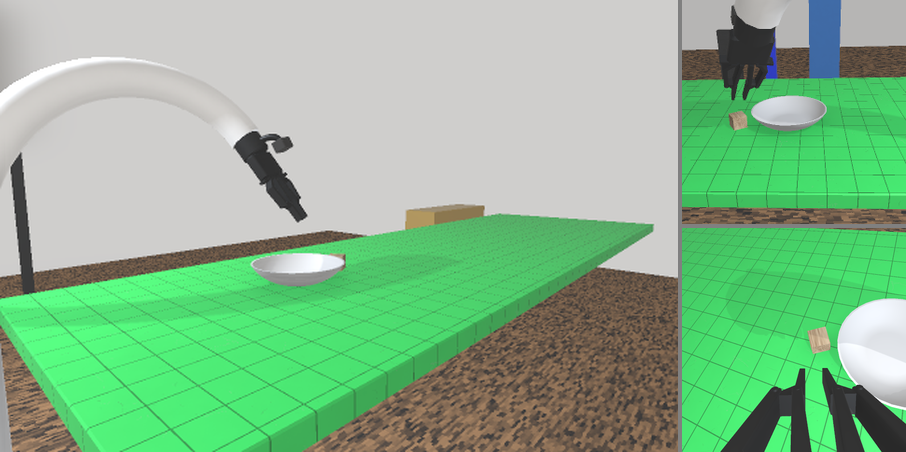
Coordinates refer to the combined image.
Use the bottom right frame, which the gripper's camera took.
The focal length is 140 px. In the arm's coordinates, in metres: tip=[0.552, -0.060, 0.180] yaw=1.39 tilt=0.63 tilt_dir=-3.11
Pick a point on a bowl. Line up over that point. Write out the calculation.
Bowl: pixel (901, 353)
Going straight down, the gripper lands at: (820, 388)
Offset right in the image ~ 0.134 m
Offset up in the image ~ 0.049 m
Image right, in the arm's axes = (cos(yaw), sin(yaw)) = (cos(1.39), sin(1.39)) = (0.180, 0.984)
Image up, in the arm's axes = (-sin(yaw), cos(yaw)) = (-0.984, 0.180)
Move = offset right * image right + offset up * image up = 0.134 * (0.180, 0.984) + 0.049 * (-0.984, 0.180) = (-0.024, 0.141) m
New position = tip + move = (0.552, -0.060) + (-0.024, 0.141) = (0.528, 0.081) m
Distance to move = sqrt((-0.024)**2 + 0.141**2) = 0.143 m
Lined up already (within 0.02 m)? 0.143 >= 0.02, so no
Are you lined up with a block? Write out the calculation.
Block: pixel (819, 340)
Going straight down, the gripper lands at: (820, 388)
Offset right in the image ~ 0.004 m
Offset up in the image ~ 0.072 m
Image right, in the arm's axes = (cos(yaw), sin(yaw)) = (cos(1.39), sin(1.39)) = (0.180, 0.984)
Image up, in the arm's axes = (-sin(yaw), cos(yaw)) = (-0.984, 0.180)
Move = offset right * image right + offset up * image up = 0.004 * (0.180, 0.984) + 0.072 * (-0.984, 0.180) = (-0.070, 0.017) m
New position = tip + move = (0.552, -0.060) + (-0.070, 0.017) = (0.482, -0.043) m
Distance to move = sqrt((-0.070)**2 + 0.017**2) = 0.072 m
Lined up (within 0.02 m)? 0.072 >= 0.02, so no
